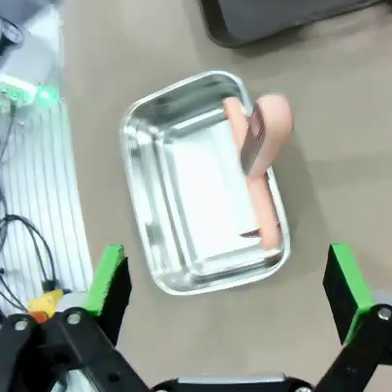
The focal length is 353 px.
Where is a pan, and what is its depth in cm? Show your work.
Location: (156, 206)
Edge pixels: (173, 83), (229, 287)
Size in pixels = sqrt((229 - 173)^2 + (287 - 83)^2) = 212 px
True size: about 18.7 cm
Depth = focal length * true size / size in pixels = 353 * 18.7 / 212 = 31.1 cm
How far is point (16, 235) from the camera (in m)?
0.63
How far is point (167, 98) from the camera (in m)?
0.33
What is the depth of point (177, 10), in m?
0.40
